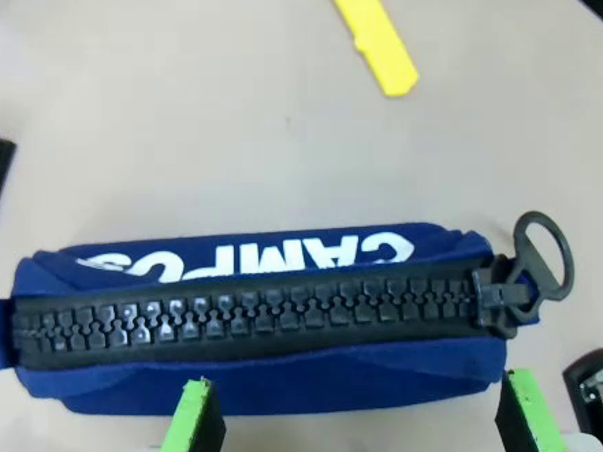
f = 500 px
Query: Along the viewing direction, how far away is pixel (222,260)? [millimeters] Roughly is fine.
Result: 212
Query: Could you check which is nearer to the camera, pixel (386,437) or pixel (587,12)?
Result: pixel (386,437)
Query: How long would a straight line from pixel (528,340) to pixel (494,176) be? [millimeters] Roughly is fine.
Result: 92
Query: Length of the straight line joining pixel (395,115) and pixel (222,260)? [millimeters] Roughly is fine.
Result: 124
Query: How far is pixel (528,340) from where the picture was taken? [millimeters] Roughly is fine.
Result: 246
